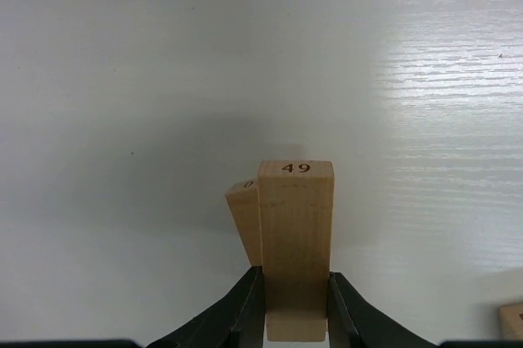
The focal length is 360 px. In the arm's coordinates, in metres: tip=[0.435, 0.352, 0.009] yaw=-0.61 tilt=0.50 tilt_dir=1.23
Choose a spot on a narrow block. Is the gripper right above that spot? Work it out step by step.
Narrow block: at (242, 195)
Going straight down, the gripper lands at: (294, 278)
Error right in the picture ≈ -0.021 m
Error up in the picture ≈ 0.034 m
Picture right, in the arm's axes = (cos(yaw), sin(yaw)) = (cos(-0.61), sin(-0.61)) = (0.820, -0.573)
Picture up, in the arm's axes = (-sin(yaw), cos(yaw)) = (0.573, 0.820)
Move = error right * picture right + error up * picture up = -0.021 * (0.820, -0.573) + 0.034 * (0.573, 0.820) = (0.002, 0.040) m
Target = tip + move = (0.435, 0.352) + (0.002, 0.040) = (0.437, 0.392) m
Distance to move = sqrt(0.002^2 + 0.040^2) = 0.040 m
Lined up (within 0.02 m)? 0.040 >= 0.02, so no
